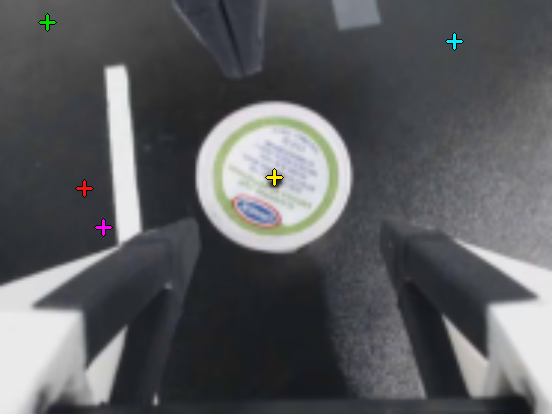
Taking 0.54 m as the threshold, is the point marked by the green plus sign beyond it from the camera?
no
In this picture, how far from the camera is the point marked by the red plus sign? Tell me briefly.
About 0.221 m.
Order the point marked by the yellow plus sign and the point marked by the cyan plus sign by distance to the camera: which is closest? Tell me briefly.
Should be the point marked by the yellow plus sign.
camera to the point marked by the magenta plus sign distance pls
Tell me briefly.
Its depth is about 0.216 m.
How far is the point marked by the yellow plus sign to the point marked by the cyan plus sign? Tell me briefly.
0.114 m or so.
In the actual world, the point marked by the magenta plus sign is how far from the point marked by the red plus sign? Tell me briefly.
Straight line: 0.019 m.
